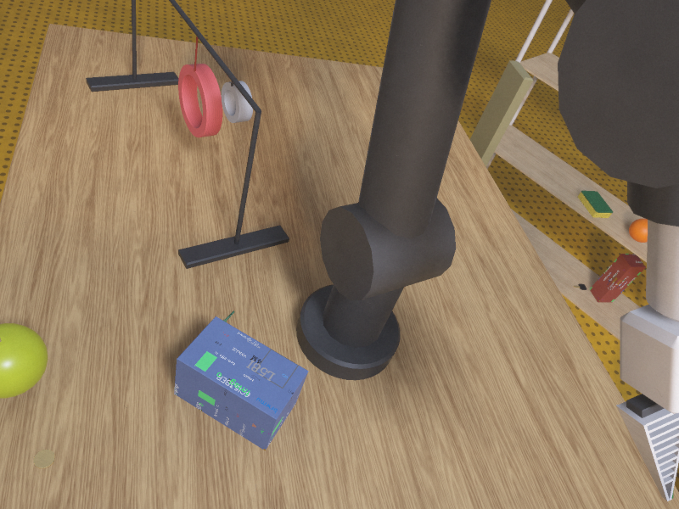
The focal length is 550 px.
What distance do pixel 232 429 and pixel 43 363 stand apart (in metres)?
0.21

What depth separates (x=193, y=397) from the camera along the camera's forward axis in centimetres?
60.9

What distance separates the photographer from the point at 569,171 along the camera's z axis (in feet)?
6.68

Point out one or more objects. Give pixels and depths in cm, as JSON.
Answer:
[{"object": "box", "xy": [238, 382], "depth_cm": 57.2}]

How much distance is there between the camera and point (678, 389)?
30.5 centimetres

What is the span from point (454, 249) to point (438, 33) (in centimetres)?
23.6

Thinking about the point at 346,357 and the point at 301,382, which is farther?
the point at 346,357

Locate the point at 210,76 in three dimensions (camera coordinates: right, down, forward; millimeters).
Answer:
(-180, -247, 768)

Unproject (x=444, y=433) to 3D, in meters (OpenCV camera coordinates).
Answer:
(0.128, 0.220, 0.677)

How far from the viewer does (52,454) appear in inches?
21.61

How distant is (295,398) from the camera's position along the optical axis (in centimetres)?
62.3

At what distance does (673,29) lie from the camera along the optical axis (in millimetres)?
232

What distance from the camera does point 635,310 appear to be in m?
0.33

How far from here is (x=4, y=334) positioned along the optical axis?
550 mm

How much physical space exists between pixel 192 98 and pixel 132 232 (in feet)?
0.74

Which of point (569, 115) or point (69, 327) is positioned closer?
point (569, 115)

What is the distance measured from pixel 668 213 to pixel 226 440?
490 mm

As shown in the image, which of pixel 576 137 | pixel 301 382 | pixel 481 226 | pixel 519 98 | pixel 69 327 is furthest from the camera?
pixel 519 98
